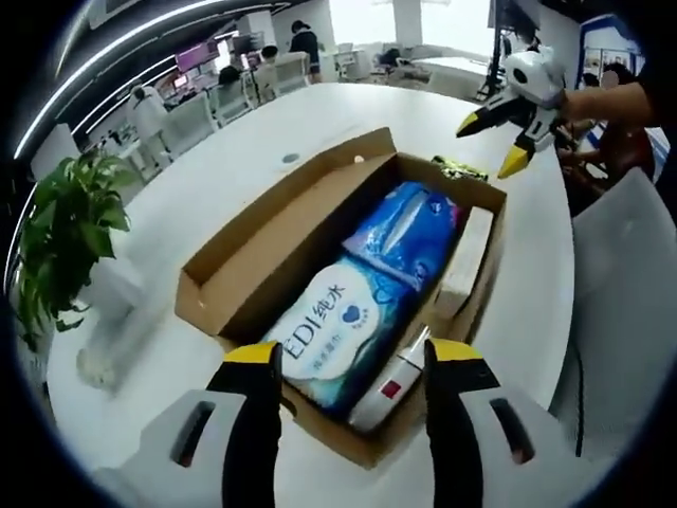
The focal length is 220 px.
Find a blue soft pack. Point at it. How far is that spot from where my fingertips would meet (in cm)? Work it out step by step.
Where the fingertips would meet: pixel (343, 331), depth ~ 12.4 cm
Blue soft pack: pixel (403, 240), depth ~ 22.3 cm
Ahead = object depth - fingertip depth = 22.3 - 12.4 = 9.9 cm
Right of the fingertips ~ 5.9 cm
Down from the fingertips ~ -5.5 cm
Distance = sqrt(ahead**2 + right**2 + down**2) = sqrt(9.9**2 + 5.9**2 + (-5.5)**2) = 12.8 cm
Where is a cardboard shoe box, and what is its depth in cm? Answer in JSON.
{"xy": [215, 304], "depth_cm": 19.5}
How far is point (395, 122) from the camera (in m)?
0.535
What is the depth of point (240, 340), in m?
0.169
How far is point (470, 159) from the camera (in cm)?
40.2
